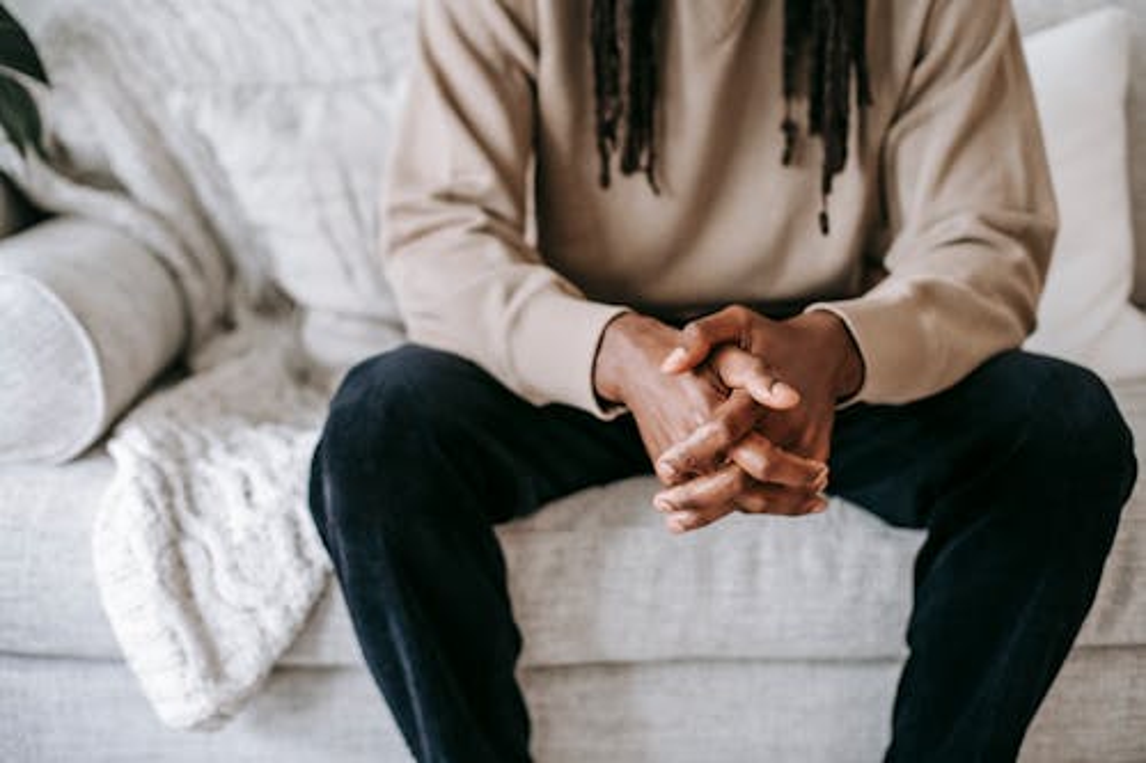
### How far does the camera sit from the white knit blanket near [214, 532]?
It's 171 cm away.

